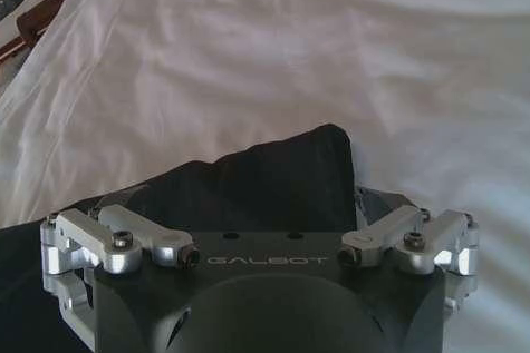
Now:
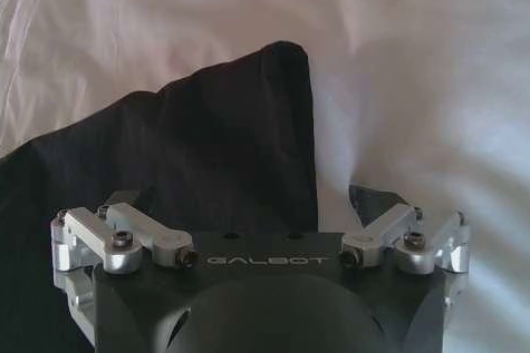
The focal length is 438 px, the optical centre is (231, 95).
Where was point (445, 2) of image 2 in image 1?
[468, 104]
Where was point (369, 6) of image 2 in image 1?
[403, 104]
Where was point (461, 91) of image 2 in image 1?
[486, 171]
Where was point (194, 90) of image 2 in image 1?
[252, 160]
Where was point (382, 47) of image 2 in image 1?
[416, 136]
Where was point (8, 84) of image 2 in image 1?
[49, 153]
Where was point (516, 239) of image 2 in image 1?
out of view
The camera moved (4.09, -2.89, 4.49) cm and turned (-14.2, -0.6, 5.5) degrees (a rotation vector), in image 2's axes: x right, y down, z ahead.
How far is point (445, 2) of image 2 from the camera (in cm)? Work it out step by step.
In image 1: (468, 104)
Lens distortion: small
With the camera's turn undone = (468, 104) rotated by (14.2, 0.6, -5.5) degrees = (476, -31)
Parallax in y = -31 - 2 = -33 px
Pixels from centre = -31 - 95 = -126 px
Depth = (focal length · move down - pixels from centre · move ahead) / parallax = (438 · (-2.89) - (-126) · 4.49) / (-33) = (-1265.82 - (-565.74)) / (-33) = -700.08 / (-33) = 21.2 cm
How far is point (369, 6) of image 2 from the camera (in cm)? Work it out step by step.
In image 1: (403, 104)
Lens distortion: small
With the camera's turn undone = (403, 104) rotated by (14.2, 0.6, -5.5) degrees = (409, -24)
Parallax in x = 409 - 369 = 40 px
Pixels from centre = 409 - 231 = 178 px
Depth = (focal length · move right - pixels from centre · move ahead) / parallax = (438 · 4.09 - 178 · 4.49) / 40 = (1791.42 - 799.22) / 40 = 992.2 / 40 = 24.8 cm
